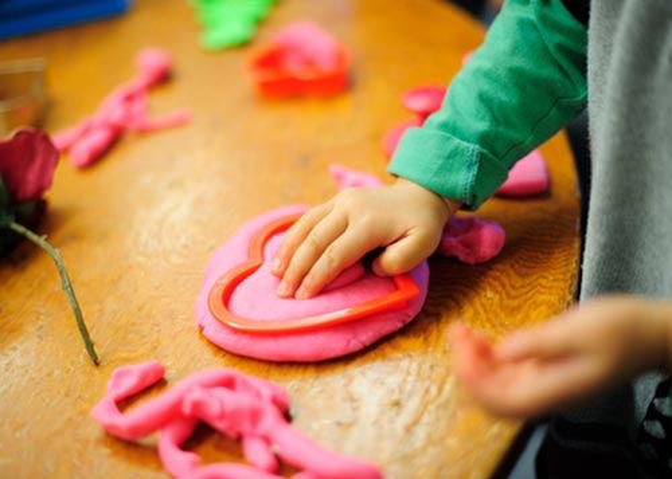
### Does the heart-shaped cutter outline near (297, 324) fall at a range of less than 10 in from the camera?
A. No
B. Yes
A

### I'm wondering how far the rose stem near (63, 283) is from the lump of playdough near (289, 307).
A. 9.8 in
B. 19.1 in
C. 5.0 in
C

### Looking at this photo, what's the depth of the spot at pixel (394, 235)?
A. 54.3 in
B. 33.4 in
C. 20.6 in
C

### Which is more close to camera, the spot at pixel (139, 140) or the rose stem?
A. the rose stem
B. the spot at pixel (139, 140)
A

